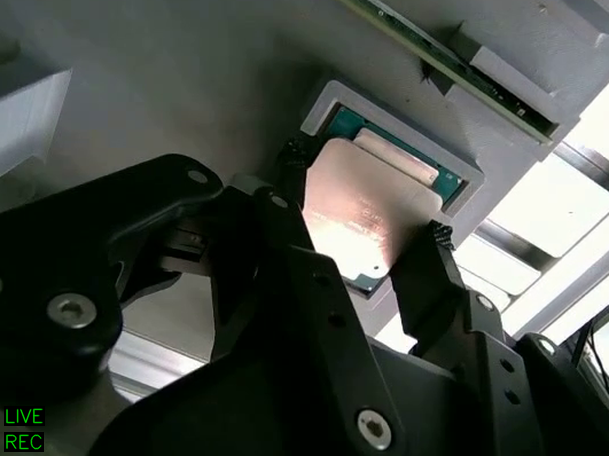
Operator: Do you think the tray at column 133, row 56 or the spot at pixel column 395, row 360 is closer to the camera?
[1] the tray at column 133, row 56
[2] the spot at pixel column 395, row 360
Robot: 2
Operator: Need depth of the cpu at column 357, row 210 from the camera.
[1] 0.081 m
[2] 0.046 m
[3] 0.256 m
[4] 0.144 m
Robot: 4
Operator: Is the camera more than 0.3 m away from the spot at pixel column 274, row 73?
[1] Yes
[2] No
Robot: 2
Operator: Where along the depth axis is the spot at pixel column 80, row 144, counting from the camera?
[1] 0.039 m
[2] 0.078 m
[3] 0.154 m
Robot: 3
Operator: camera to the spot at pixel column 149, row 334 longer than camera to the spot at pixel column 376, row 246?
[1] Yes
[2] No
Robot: 1
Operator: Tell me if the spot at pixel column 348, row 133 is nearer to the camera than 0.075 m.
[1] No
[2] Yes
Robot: 1
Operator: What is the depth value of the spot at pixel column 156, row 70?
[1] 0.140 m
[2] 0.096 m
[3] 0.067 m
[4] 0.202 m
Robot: 1
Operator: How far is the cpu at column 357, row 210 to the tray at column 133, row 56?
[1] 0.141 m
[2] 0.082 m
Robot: 2
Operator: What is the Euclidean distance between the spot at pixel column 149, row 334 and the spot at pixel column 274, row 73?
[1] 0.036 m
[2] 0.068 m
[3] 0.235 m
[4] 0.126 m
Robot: 4
